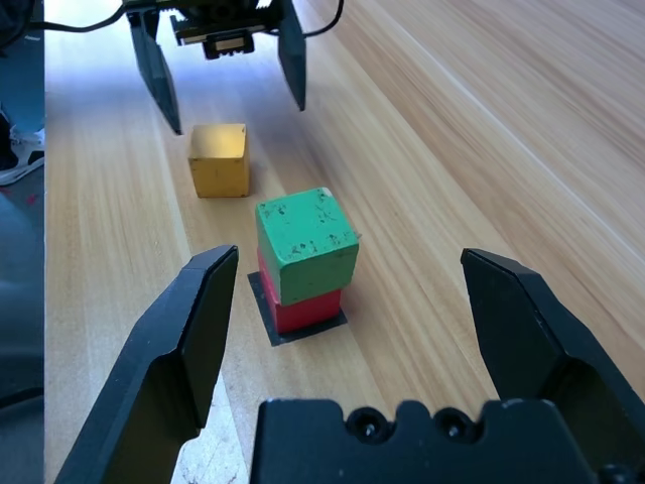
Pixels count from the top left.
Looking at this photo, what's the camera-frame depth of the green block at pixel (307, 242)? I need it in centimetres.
Close to 19.1 centimetres.
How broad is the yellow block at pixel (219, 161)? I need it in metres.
0.042 metres wide.
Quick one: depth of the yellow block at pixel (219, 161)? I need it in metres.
It's 0.278 metres away.
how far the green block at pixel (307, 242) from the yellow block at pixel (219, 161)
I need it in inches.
Roughly 4.8 inches.
